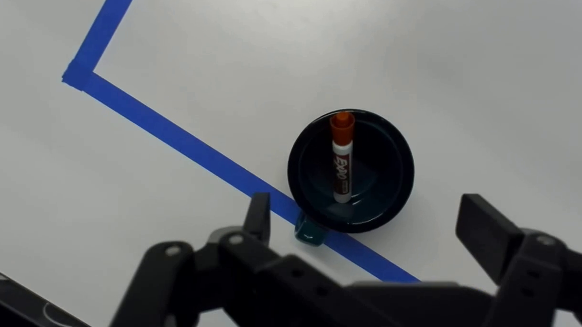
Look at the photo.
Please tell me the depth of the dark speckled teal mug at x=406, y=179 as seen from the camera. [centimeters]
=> 28.6 centimeters
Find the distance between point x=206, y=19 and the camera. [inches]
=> 14.4 inches
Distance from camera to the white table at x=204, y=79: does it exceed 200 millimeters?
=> yep
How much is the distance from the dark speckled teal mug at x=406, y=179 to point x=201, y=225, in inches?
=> 9.0 inches
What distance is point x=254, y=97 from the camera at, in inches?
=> 14.6 inches
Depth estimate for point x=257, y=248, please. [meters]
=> 0.110 meters
